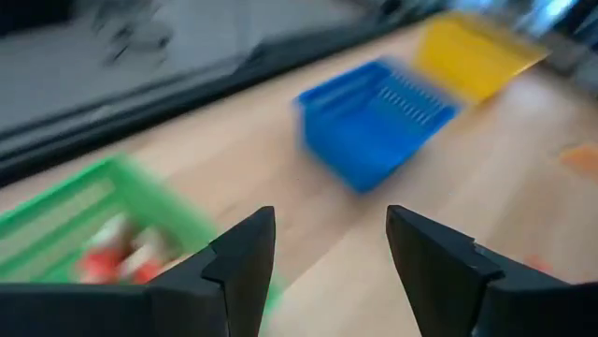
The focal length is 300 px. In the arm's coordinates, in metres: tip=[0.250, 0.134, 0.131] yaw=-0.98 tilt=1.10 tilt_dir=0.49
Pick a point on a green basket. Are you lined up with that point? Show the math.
Green basket: pixel (85, 235)
Where the gripper would land if lowered vertically: (277, 330)
Gap right in the image ≈ -0.144 m
Gap up in the image ≈ 0.052 m
Image right, in the arm's axes = (cos(yaw), sin(yaw)) = (cos(-0.98), sin(-0.98)) = (0.557, -0.830)
Image up, in the arm's axes = (-sin(yaw), cos(yaw)) = (0.830, 0.557)
Move = gap right × image right + gap up × image up = -0.144 × (0.557, -0.830) + 0.052 × (0.830, 0.557) = (-0.037, 0.148) m
New position = tip + move = (0.250, 0.134) + (-0.037, 0.148) = (0.213, 0.282) m
Distance to move = √((-0.037)² + 0.148²) = 0.153 m
Lined up (within 0.02 m)? 0.153 ≥ 0.02, so no
